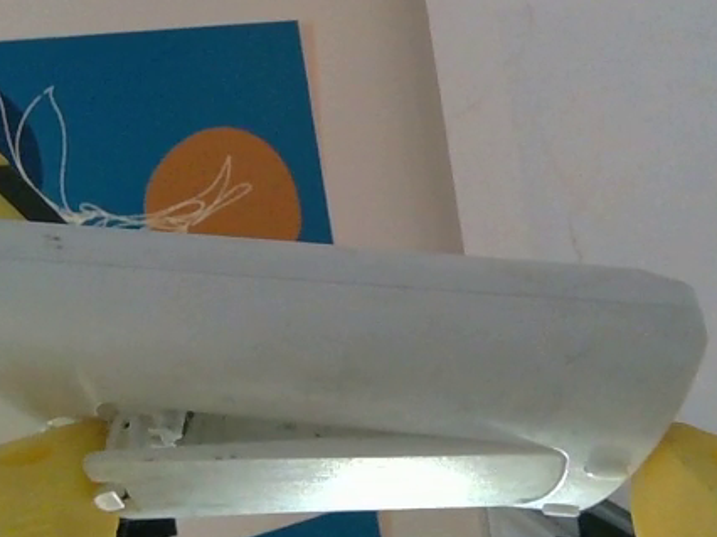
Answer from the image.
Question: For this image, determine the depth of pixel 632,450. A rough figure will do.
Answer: I'd estimate 8 centimetres.

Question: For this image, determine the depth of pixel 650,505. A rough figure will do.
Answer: I'd estimate 9 centimetres.

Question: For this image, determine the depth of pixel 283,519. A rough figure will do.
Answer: I'd estimate 73 centimetres.

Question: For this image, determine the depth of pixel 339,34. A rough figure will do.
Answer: I'd estimate 72 centimetres.

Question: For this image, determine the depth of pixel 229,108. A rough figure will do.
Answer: I'd estimate 69 centimetres.

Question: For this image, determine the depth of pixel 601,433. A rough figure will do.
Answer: I'd estimate 8 centimetres.

